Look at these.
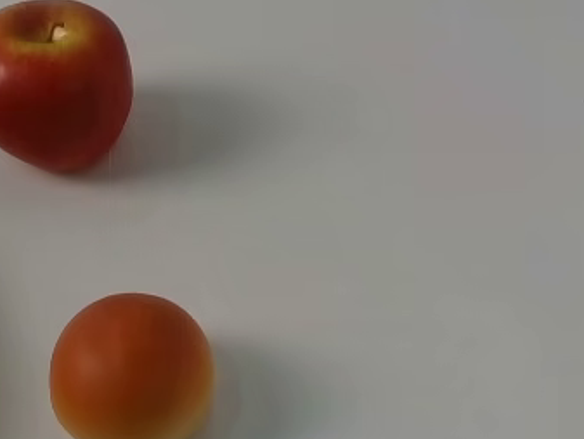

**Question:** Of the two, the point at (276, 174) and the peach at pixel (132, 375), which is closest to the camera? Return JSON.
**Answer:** {"estimate": "peach at pixel (132, 375)"}

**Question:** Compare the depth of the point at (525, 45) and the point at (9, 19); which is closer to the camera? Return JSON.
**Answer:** {"estimate": "point at (9, 19)"}

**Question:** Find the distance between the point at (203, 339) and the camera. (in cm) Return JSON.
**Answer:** {"estimate_cm": 42.3}

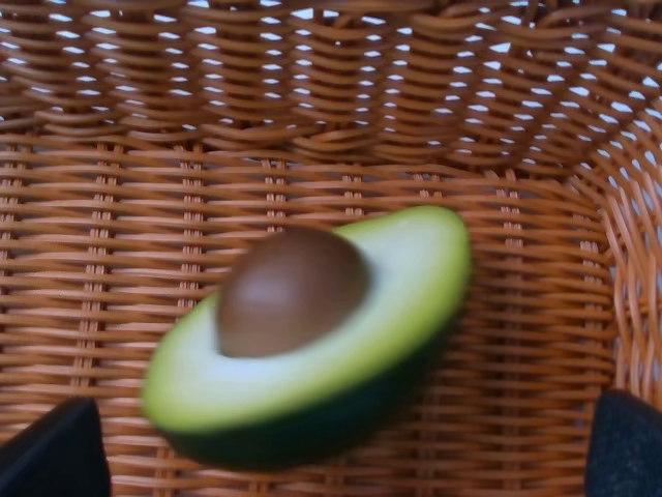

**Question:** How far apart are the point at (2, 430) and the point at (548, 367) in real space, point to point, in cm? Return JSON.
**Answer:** {"estimate_cm": 18.0}

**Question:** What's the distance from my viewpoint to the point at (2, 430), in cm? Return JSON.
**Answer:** {"estimate_cm": 20.6}

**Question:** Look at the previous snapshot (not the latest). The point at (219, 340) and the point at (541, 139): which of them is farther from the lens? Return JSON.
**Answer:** {"estimate": "point at (541, 139)"}

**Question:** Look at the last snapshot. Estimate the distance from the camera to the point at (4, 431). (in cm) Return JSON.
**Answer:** {"estimate_cm": 20.5}

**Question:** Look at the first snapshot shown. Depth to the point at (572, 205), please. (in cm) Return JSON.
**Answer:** {"estimate_cm": 52.8}

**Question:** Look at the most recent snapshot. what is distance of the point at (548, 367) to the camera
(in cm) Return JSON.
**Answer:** {"estimate_cm": 21.2}

